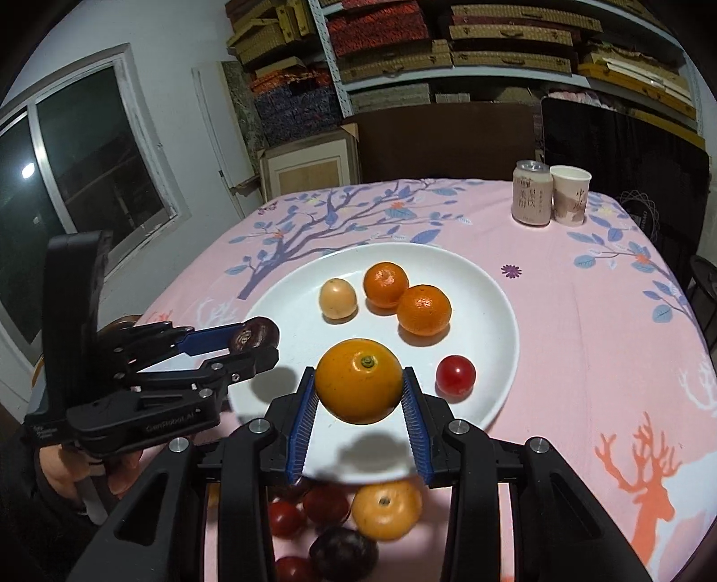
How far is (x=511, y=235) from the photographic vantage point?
0.34 metres

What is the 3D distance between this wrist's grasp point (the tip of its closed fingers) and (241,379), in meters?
0.08

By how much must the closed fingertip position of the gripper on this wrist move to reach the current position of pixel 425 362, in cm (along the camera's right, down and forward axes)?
(5.4, 1.1, 9.4)

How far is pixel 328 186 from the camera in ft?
4.35

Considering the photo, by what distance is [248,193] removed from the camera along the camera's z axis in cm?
148.6

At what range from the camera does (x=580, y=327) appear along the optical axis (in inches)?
8.15

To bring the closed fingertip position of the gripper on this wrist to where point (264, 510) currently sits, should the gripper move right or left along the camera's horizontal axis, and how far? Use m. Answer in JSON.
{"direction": "left", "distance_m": 0.023}

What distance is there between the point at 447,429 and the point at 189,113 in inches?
66.19

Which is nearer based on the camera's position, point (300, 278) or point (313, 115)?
point (300, 278)

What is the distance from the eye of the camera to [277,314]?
0.29m

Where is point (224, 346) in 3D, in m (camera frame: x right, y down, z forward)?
(-0.107, 0.032, 0.197)

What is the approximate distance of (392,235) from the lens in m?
0.40

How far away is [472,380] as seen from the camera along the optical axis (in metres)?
0.18

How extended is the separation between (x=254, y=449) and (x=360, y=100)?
1.46 m

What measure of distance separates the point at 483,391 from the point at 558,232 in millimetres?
306

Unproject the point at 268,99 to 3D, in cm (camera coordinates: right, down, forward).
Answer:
(-55.5, -124.1, 124.6)

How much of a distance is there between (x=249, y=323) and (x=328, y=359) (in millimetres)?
116

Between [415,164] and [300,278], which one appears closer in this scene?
[300,278]

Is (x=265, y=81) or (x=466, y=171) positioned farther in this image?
(x=265, y=81)

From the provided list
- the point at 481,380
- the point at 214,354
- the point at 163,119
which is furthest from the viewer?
the point at 163,119

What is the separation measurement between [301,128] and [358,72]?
0.51 meters

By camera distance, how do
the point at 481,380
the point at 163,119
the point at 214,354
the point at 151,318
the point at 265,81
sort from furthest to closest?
1. the point at 265,81
2. the point at 163,119
3. the point at 151,318
4. the point at 214,354
5. the point at 481,380

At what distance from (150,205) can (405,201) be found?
4.554 feet

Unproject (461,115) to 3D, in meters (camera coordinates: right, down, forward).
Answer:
(0.434, -0.820, 0.923)

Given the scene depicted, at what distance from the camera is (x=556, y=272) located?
0.879 feet

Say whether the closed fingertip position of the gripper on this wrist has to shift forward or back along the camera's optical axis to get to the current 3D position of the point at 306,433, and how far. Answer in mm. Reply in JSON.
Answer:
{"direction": "back", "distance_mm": 44}

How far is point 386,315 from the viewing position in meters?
0.27
